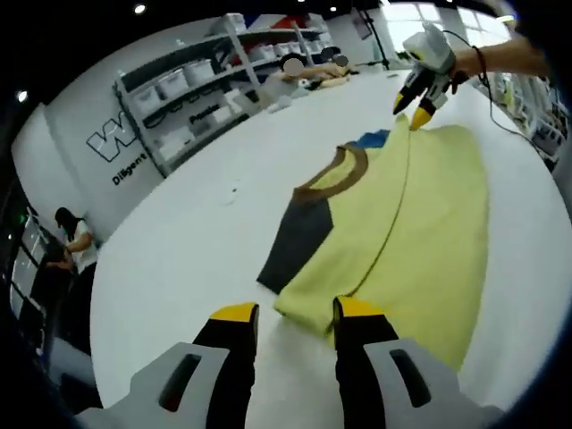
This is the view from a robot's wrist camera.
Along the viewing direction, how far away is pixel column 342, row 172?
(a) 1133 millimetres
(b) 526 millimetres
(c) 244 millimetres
c
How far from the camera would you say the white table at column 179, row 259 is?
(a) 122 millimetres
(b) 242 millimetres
b
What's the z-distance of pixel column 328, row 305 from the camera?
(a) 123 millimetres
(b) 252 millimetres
a
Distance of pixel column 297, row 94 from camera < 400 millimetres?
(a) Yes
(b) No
b
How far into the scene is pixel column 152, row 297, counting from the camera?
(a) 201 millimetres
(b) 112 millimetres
a
